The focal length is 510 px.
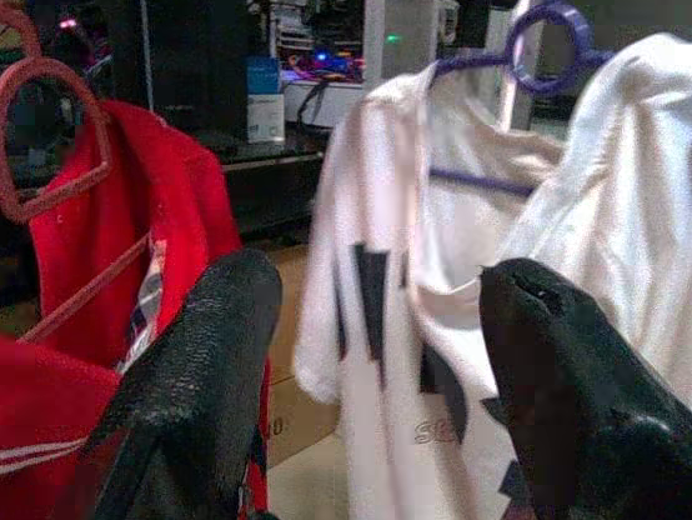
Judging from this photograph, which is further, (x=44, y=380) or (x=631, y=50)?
(x=631, y=50)

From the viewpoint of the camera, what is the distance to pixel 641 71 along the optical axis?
10.63 inches

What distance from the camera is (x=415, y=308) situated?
1.229ft

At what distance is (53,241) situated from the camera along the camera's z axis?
11.31 inches

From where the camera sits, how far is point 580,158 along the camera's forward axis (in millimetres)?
290

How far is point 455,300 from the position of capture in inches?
13.63

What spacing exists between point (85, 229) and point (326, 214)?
0.606ft

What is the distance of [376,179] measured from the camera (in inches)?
15.33

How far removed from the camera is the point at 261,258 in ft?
0.331

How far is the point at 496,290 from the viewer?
9.7 centimetres

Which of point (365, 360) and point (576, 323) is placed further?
point (365, 360)

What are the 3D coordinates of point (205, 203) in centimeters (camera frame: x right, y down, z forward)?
(-11.1, -4.4, 40.3)

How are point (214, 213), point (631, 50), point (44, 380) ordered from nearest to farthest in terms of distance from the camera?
1. point (44, 380)
2. point (631, 50)
3. point (214, 213)

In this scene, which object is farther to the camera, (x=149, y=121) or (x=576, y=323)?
(x=149, y=121)

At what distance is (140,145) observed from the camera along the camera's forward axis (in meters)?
0.315

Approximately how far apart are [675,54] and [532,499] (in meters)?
0.276

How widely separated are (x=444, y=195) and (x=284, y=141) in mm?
678

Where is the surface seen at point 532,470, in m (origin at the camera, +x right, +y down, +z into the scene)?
(0.028, 0.032, 0.079)

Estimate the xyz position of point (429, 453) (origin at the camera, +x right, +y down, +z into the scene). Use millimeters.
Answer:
(64, 149, 400)

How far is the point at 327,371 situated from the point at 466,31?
307 millimetres

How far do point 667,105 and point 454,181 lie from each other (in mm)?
153

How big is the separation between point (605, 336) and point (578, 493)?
0.021 metres

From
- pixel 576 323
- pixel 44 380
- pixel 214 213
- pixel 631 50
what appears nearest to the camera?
pixel 576 323
